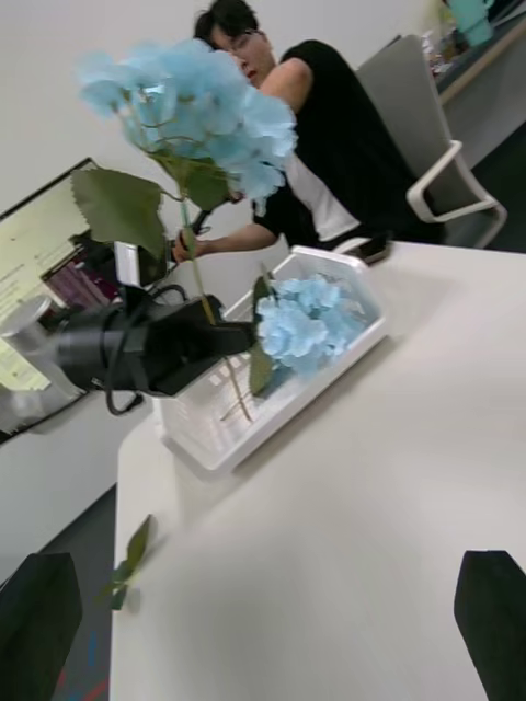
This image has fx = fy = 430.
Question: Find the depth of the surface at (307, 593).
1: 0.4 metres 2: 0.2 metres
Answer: 1

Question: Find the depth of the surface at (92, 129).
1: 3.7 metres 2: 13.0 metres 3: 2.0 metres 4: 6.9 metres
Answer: 3

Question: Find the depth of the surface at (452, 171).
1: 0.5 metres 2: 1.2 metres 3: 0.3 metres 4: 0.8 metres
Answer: 2

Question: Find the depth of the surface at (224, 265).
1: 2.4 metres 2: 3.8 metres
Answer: 1

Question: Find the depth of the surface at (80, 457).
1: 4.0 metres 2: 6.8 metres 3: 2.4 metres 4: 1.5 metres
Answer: 3

